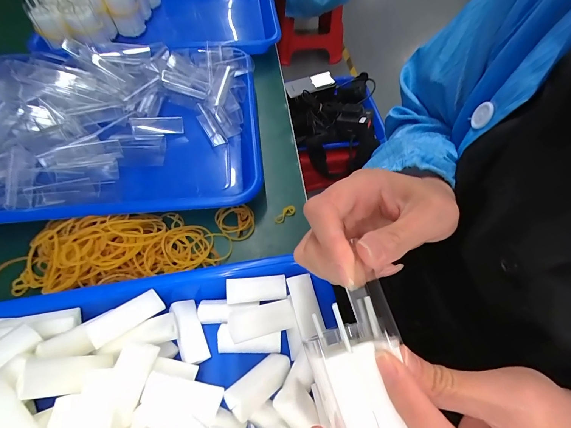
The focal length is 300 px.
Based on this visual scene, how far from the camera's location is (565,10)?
18.2cm

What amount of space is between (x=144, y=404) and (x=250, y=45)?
0.407 meters

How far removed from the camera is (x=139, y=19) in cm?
42.0

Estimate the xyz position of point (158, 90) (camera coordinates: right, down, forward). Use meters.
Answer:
(-0.151, -0.146, 0.352)

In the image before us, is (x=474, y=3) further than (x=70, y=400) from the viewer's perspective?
Yes

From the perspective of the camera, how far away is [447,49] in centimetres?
28.2

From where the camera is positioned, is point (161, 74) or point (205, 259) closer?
point (205, 259)

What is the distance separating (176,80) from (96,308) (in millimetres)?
257

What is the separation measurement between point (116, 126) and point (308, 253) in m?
0.265

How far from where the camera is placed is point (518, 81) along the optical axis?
20.1 centimetres

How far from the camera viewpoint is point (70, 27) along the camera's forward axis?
36.4 centimetres

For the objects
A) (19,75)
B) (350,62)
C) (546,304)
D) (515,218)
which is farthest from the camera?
(350,62)

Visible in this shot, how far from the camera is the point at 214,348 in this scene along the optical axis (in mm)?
218

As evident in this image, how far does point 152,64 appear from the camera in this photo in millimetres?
341

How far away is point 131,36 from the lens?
0.428 meters

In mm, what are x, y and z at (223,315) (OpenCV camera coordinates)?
(-47, 77, 224)

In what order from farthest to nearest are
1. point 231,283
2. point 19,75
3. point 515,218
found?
point 19,75 → point 231,283 → point 515,218

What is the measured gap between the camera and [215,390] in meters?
0.185

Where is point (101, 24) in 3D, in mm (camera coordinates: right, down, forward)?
(-237, -246, 384)

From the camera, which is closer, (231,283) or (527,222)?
(527,222)

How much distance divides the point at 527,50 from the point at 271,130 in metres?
0.235

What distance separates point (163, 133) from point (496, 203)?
313 millimetres

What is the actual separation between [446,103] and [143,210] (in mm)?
301
